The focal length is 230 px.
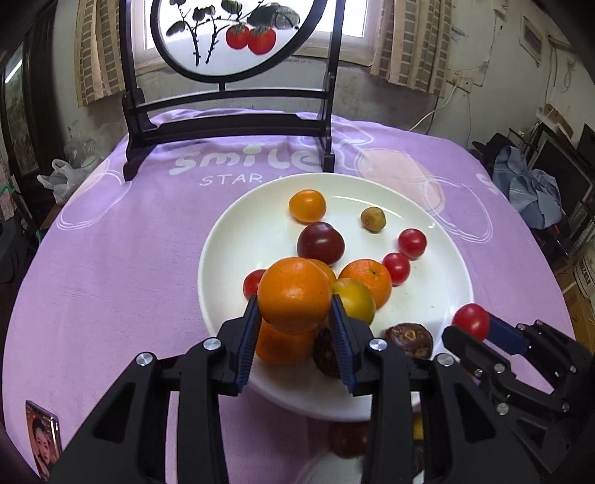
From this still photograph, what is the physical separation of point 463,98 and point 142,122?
4.346 feet

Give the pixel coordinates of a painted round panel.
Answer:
(231, 33)

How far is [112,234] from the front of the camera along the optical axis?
0.22 meters

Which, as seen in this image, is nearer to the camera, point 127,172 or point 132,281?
point 132,281

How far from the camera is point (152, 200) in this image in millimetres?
262

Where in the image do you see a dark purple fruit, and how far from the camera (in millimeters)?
(320,244), 188 millimeters

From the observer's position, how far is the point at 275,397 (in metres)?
0.12

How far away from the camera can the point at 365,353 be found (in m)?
0.07

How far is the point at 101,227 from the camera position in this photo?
0.741 feet

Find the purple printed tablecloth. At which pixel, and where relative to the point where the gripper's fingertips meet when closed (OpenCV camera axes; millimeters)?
(111, 242), offset (-223, -38, 83)

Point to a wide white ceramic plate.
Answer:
(260, 231)

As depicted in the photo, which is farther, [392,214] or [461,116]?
[461,116]

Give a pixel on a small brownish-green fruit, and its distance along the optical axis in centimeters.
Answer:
[373, 220], 23.6 centimeters

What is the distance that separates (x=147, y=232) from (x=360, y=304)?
0.782 ft

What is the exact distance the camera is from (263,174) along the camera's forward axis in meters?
0.30

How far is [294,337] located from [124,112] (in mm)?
424

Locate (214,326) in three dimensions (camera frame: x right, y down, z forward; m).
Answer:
(-0.055, 0.056, 0.143)

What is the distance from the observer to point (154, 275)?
0.20 meters

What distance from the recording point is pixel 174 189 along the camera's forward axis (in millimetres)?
279

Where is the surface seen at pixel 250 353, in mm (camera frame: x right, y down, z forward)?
(-18, 44, 85)

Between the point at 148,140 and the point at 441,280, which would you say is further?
the point at 148,140

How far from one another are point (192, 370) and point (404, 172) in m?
0.39

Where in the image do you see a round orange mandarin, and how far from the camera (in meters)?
(293, 293), 0.099 meters
